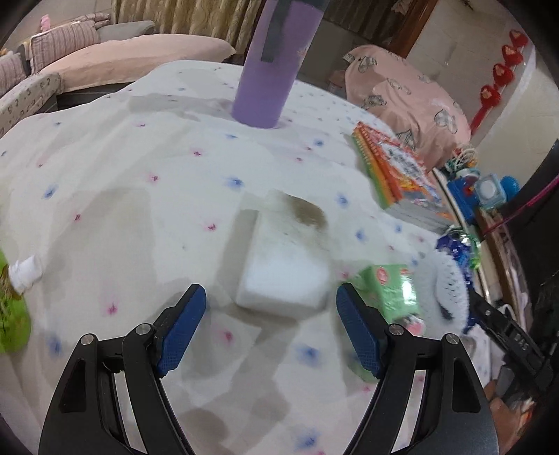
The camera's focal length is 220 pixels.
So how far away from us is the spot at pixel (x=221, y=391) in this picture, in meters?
0.09 m.
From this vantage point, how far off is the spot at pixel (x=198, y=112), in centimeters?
22 cm.
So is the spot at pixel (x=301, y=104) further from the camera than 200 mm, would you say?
Yes.
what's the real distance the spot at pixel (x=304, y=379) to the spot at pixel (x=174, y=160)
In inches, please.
8 in.
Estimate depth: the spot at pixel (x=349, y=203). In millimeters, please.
214 mm.
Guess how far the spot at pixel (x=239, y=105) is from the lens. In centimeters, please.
22 cm.
